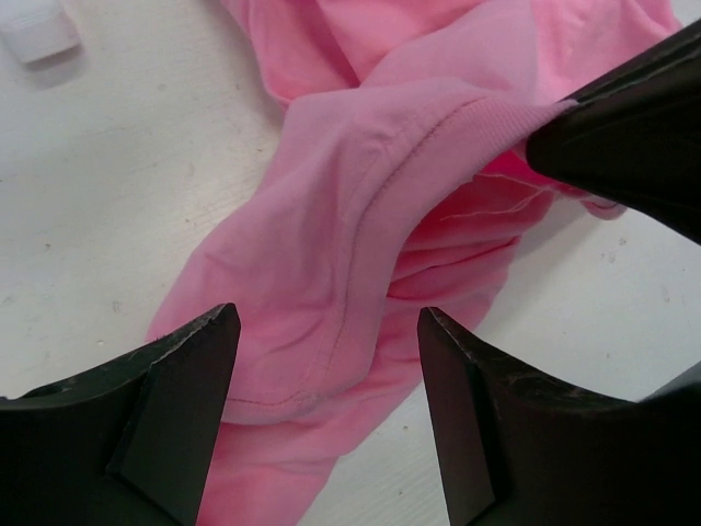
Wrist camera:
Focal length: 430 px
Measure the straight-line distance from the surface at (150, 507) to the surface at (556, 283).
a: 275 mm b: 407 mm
a
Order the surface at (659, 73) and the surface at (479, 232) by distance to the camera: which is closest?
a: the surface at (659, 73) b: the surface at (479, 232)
a
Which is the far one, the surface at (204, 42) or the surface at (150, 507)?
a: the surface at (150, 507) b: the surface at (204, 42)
b
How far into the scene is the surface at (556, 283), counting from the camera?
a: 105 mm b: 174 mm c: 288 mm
c
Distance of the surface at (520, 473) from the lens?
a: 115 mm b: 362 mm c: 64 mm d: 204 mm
c
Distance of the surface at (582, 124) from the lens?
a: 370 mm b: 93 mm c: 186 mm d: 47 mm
b
